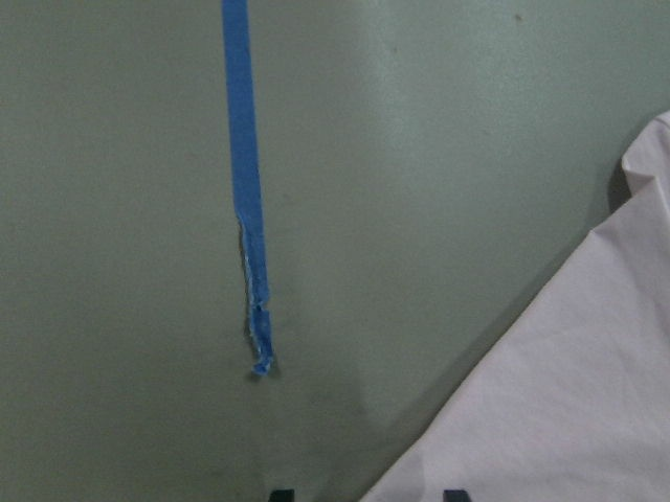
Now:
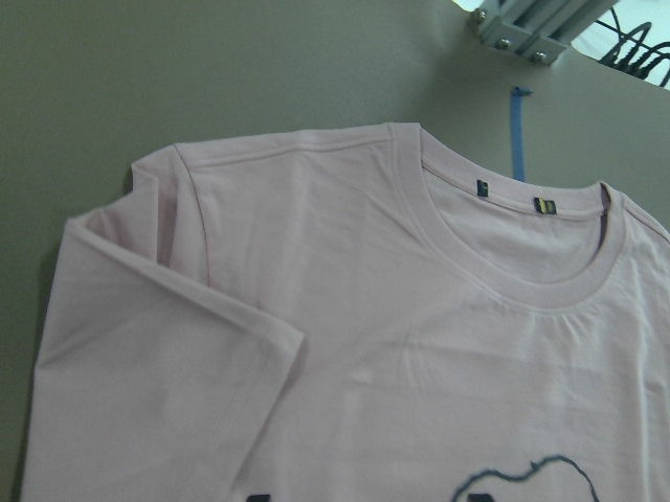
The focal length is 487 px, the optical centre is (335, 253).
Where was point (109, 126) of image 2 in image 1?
[577, 116]
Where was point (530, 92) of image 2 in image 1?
out of view
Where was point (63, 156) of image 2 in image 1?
[549, 166]
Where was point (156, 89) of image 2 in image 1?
[603, 56]
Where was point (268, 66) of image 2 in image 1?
out of view
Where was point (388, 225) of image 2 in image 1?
out of view
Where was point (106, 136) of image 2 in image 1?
[579, 130]
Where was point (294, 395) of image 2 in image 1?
out of view
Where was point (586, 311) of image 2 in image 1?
out of view
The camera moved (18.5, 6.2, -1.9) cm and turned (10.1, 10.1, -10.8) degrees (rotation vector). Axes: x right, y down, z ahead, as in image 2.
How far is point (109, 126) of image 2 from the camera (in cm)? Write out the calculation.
Match in image 1: (577, 116)
Lens distortion: small
Corrected for the turn = (577, 116) rotated by (-10.1, -10.1, 10.8) degrees = (485, 246)
Disparity in x = 485 - 109 = 376 px
Pixels from centre = 485 - 335 = 150 px
Depth = (focal length × move right - pixels from centre × move ahead) / disparity = (487 × 18.5 - 150 × (-1.9)) / 376 = (9009.5 - (-285)) / 376 = 9294.5 / 376 = 24.7 cm
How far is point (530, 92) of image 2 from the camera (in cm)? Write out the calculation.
Match in image 1: out of view, so can't triangulate
Depth by eye ≈ 36.6 cm
